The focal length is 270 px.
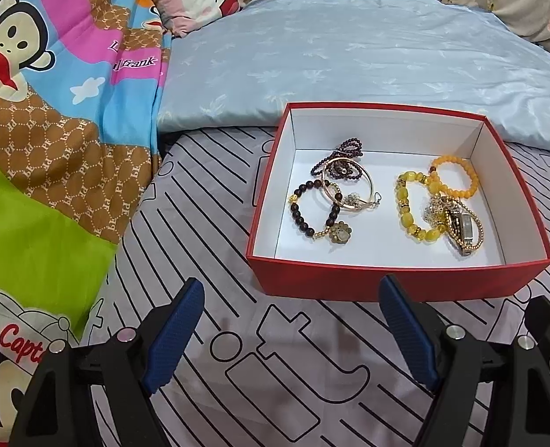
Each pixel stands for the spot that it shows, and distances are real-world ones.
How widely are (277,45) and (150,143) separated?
304 millimetres

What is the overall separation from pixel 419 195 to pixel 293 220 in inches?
5.18

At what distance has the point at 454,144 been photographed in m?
0.254

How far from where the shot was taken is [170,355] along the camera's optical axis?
3.01 inches

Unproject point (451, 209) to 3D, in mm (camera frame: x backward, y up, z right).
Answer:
(-221, 11, 169)

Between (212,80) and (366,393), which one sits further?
(212,80)

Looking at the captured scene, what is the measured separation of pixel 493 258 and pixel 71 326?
432 millimetres

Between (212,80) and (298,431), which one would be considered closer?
(298,431)

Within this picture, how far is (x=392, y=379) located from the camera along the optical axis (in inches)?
6.32

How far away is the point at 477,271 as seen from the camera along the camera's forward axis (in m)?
0.133

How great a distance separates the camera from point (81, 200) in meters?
0.303

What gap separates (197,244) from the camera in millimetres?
254

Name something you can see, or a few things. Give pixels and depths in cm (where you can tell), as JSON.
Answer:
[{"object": "cartoon monkey blanket", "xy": [25, 104]}, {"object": "gold bangle", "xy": [353, 190]}, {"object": "light blue quilt", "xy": [377, 56], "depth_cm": 37.6}, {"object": "watch", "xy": [463, 229], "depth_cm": 19.8}, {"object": "dark bead bracelet", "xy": [311, 212]}, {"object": "yellow chunky bracelet", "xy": [410, 210]}]

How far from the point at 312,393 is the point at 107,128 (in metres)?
0.418

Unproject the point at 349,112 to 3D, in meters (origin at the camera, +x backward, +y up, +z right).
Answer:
(-0.257, 0.115, 0.077)

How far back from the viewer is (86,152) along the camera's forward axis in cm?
30.4

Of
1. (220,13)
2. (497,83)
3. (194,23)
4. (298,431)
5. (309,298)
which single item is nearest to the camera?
(298,431)

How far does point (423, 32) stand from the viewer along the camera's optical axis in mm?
460
